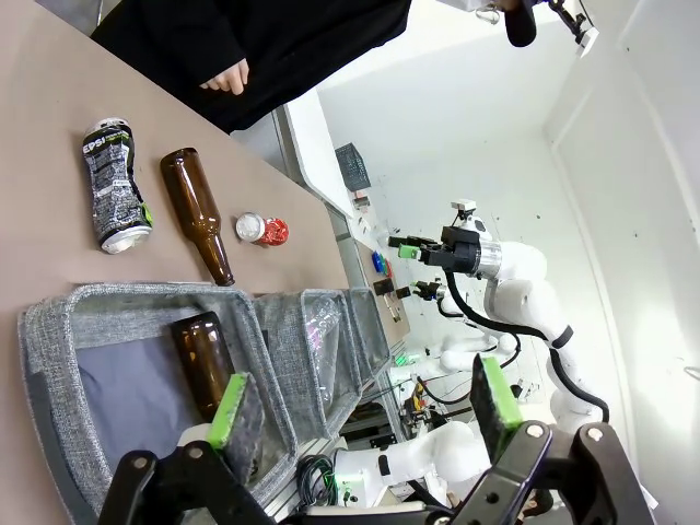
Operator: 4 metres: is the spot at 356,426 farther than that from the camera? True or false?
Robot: False.
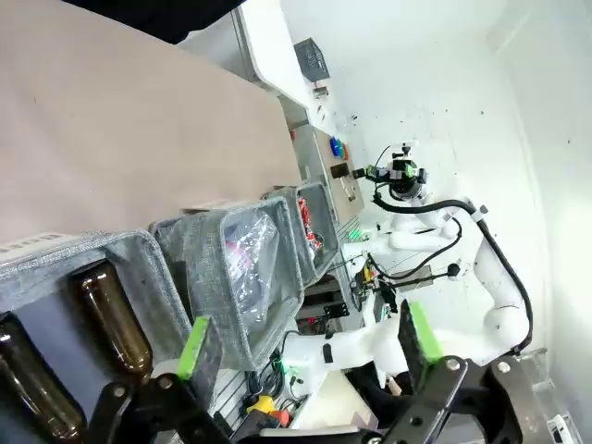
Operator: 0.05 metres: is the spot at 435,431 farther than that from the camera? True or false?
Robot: True.
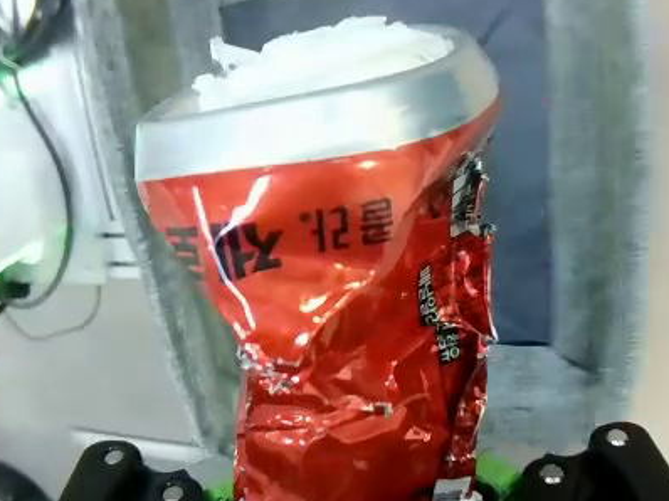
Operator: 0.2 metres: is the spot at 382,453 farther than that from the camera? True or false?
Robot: False.
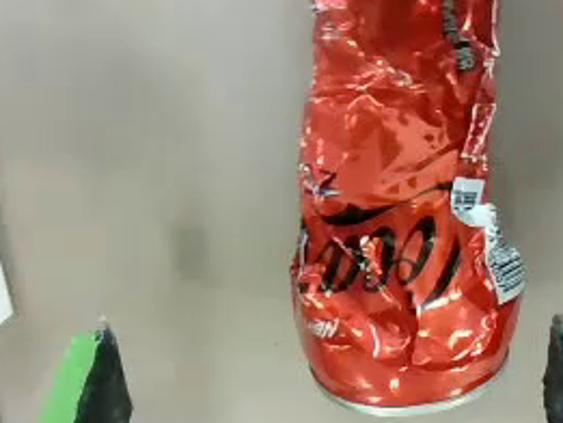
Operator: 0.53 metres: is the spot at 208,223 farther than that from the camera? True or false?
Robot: False.
